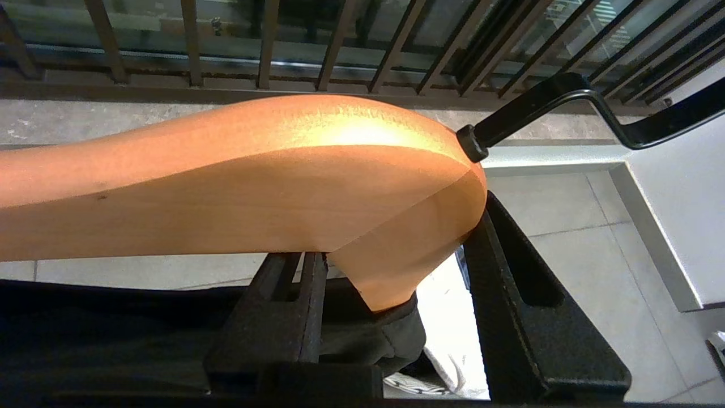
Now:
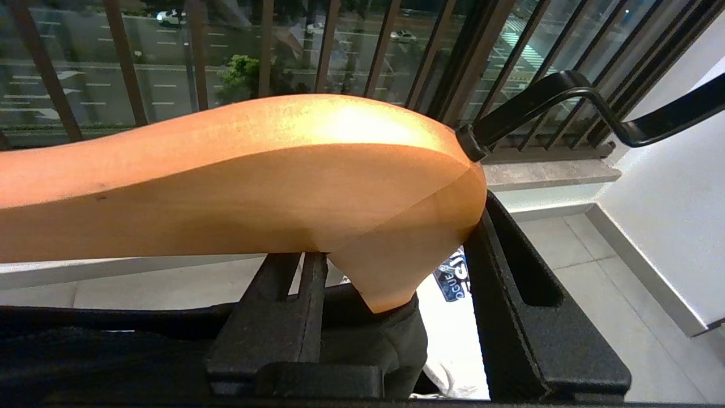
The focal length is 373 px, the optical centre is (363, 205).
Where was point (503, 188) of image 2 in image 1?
[539, 143]
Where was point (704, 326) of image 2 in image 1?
[700, 305]
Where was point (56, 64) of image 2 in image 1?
out of view
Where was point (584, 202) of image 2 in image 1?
[613, 160]
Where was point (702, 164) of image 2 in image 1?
out of view
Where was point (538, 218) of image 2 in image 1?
[561, 172]
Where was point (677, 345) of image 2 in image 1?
[667, 318]
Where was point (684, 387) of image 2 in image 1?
[663, 359]
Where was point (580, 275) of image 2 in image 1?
[590, 239]
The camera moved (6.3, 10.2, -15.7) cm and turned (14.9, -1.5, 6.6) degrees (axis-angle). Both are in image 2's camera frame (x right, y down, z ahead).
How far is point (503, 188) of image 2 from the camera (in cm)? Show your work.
In image 1: (539, 143)
Lens distortion: small
Without the rotation = (539, 143) rotated by (-14.9, 1.5, -6.6) degrees = (545, 220)
Shift in x = 545 - 503 = 42 px
Pixels from centre = 545 - 363 = 182 px
Depth = (focal length * move right - pixels from centre * move ahead) / shift = (373 * 6.3 - 182 * (-15.7)) / 42 = (2349.9 - (-2857.4)) / 42 = 5207.3 / 42 = 124.0 cm
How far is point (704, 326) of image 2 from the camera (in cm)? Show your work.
In image 1: (700, 305)
Lens distortion: small
Without the rotation = (700, 305) rotated by (-14.9, 1.5, -6.6) degrees = (770, 376)
Shift in x = 770 - 704 = 66 px
Pixels from centre = 770 - 363 = 407 px
Depth = (focal length * move right - pixels from centre * move ahead) / shift = (373 * 6.3 - 407 * (-15.7)) / 66 = (2349.9 - (-6389.9)) / 66 = 8739.8 / 66 = 132.4 cm
